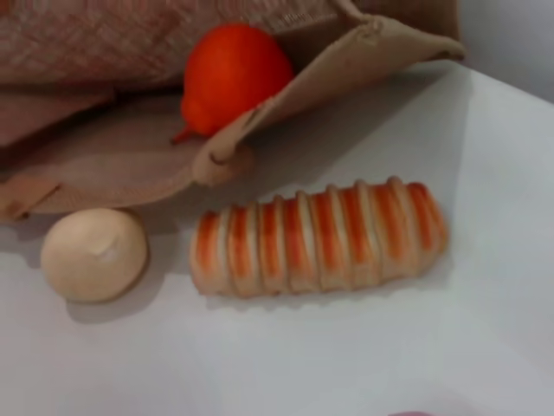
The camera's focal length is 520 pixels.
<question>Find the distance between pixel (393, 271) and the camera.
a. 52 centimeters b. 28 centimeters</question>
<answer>b</answer>
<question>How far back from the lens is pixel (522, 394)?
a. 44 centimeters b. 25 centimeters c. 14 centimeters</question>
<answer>b</answer>
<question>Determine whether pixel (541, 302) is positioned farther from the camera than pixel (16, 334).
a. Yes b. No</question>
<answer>b</answer>
